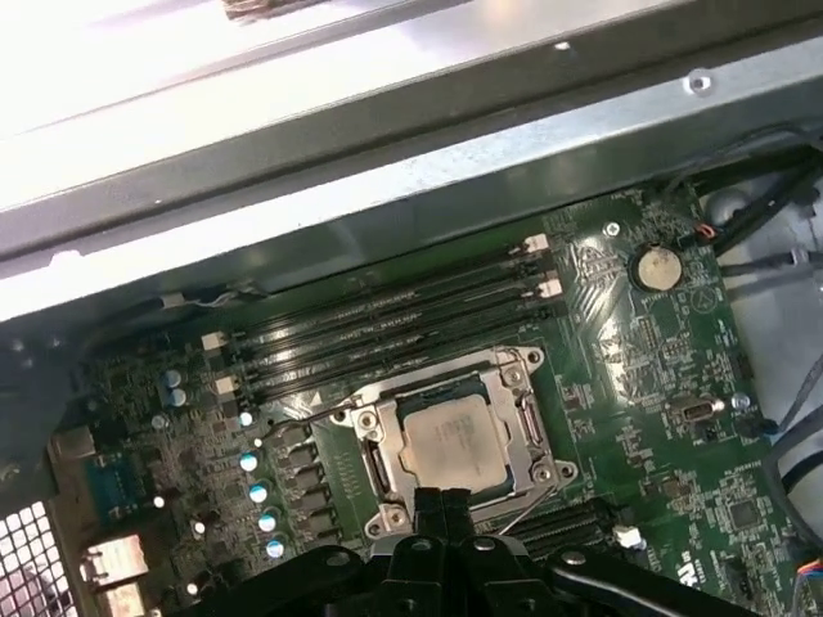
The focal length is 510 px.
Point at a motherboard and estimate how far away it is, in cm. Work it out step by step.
Pixel: (553, 354)
Edges: (82, 558), (753, 390)
Size in pixels = sqrt((753 - 82)^2 + (558 - 390)^2) = 692 px
True size: about 30.5 cm
Distance = focal length * true size / size in pixels = 510 * 30.5 / 692 = 22.5 cm
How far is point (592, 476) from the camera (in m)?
0.24
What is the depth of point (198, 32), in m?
0.26
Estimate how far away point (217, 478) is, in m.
0.24
